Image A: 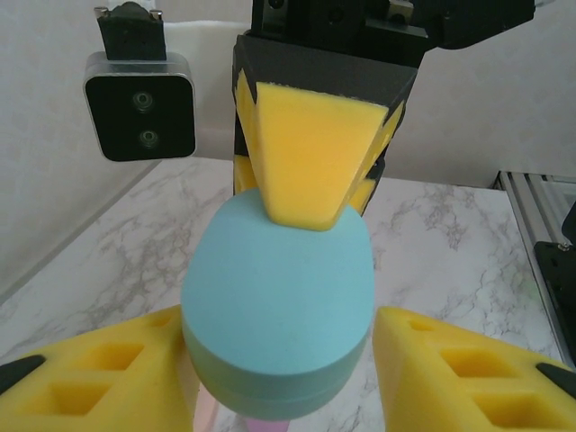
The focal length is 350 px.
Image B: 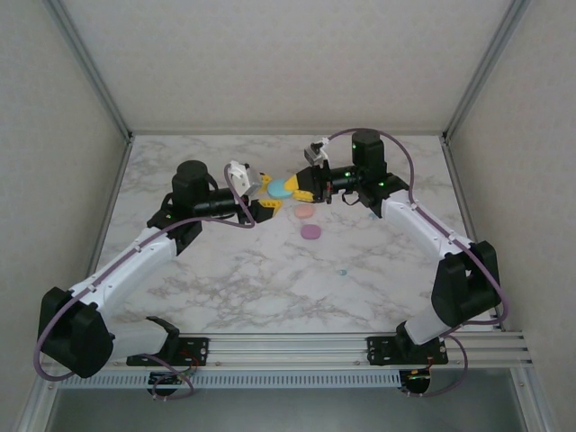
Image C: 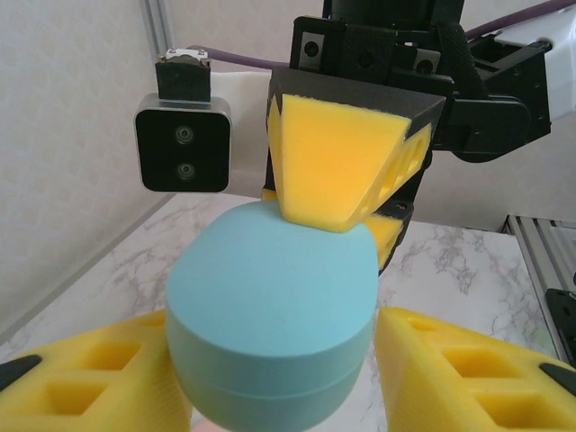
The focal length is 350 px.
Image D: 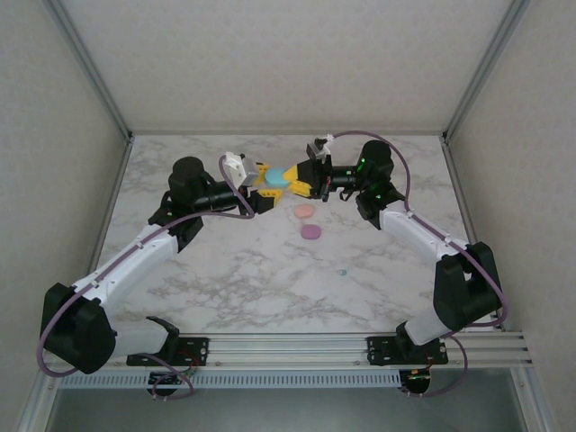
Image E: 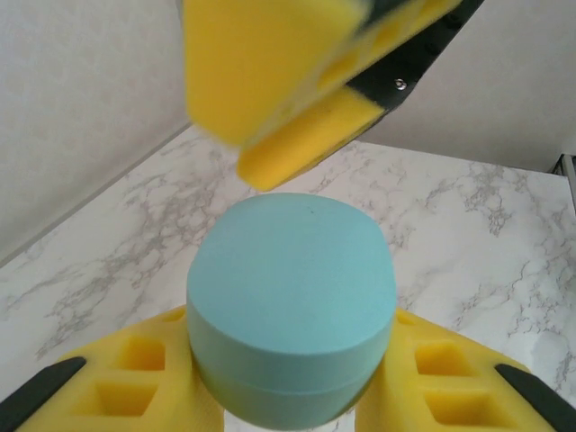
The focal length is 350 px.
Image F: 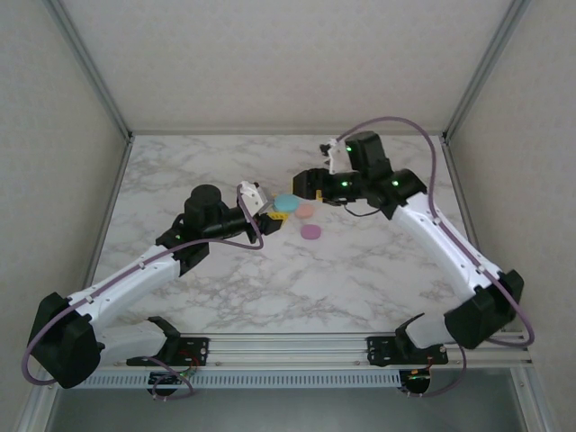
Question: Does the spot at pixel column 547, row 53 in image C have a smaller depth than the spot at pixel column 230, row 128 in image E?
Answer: no

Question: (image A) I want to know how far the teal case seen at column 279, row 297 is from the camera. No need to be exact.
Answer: 0.07 m

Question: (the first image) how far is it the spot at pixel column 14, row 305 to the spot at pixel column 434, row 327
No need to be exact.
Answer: 0.58 m

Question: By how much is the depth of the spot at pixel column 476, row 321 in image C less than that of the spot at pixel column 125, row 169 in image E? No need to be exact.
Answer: 0.19 m

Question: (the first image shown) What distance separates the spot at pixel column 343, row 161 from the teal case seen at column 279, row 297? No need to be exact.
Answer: 0.04 m

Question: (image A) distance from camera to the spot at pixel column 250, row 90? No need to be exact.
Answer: 0.10 m

